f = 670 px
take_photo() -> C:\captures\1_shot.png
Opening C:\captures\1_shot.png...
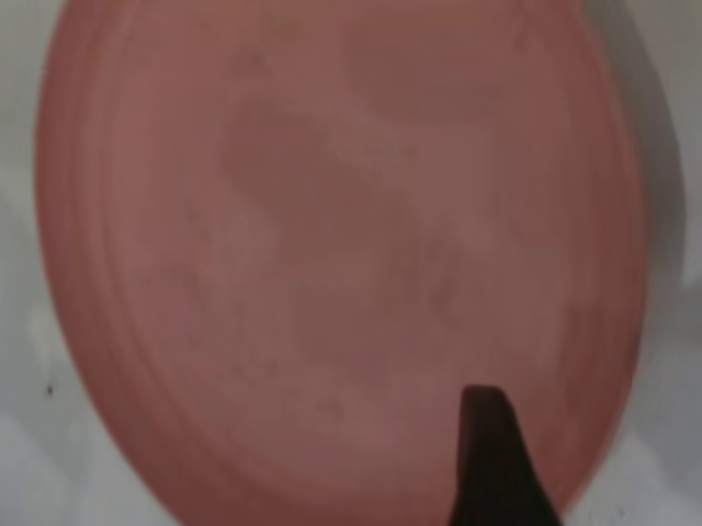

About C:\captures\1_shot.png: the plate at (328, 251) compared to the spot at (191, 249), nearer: plate at (328, 251)
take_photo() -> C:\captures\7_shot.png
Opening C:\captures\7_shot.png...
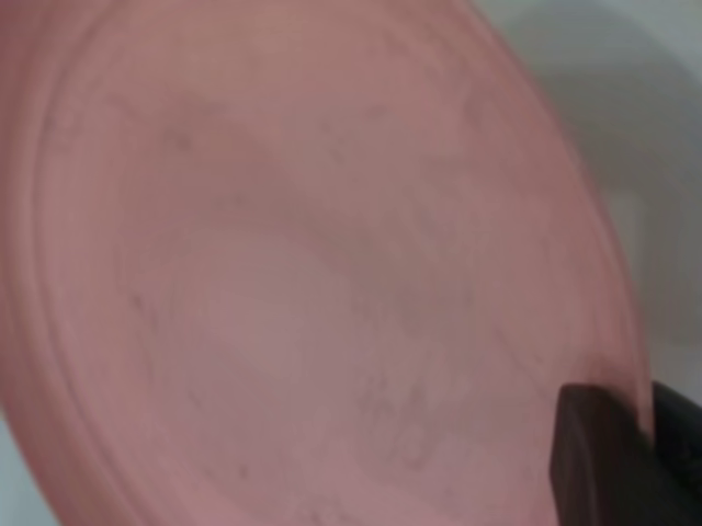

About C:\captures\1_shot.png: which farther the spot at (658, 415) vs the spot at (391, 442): spot at (391, 442)
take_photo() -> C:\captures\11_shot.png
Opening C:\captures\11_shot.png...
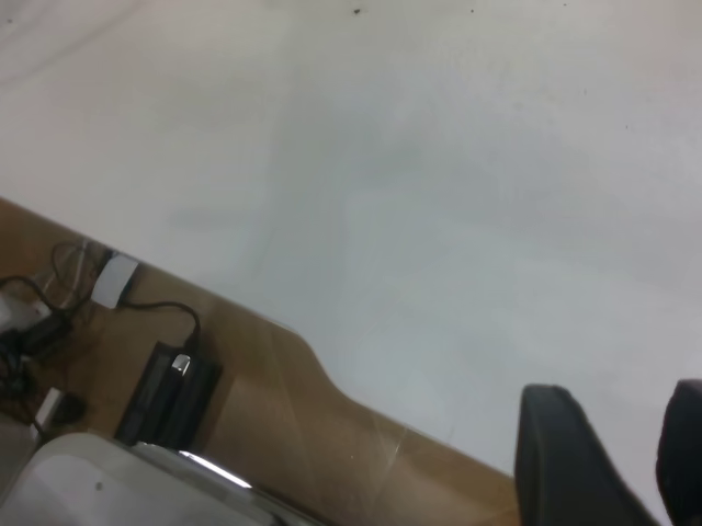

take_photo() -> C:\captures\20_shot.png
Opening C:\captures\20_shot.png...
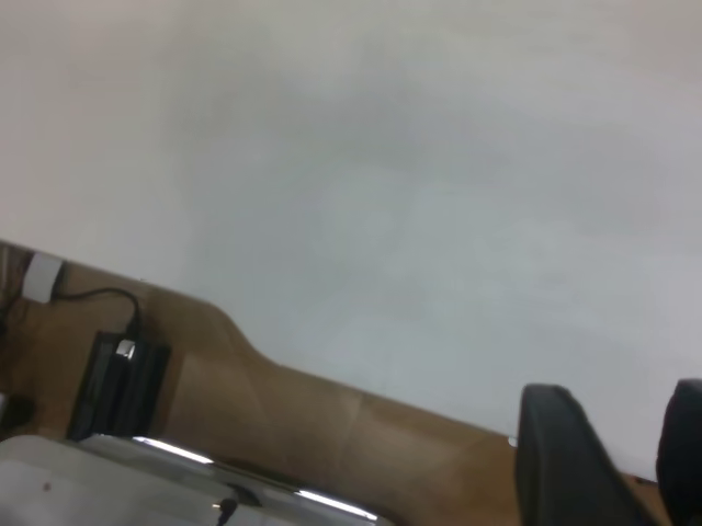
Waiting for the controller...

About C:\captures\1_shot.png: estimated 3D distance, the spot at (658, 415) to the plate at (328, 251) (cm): 9.8
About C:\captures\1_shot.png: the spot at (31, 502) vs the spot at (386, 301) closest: spot at (386, 301)
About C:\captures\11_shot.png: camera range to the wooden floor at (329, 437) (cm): 135.2
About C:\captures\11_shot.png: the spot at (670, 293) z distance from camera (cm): 41.8
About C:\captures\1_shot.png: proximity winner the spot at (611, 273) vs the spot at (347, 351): spot at (611, 273)
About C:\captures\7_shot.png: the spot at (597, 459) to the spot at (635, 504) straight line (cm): 1.1
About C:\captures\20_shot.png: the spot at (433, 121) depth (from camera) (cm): 43.8
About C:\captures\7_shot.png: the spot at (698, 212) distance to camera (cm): 14.5
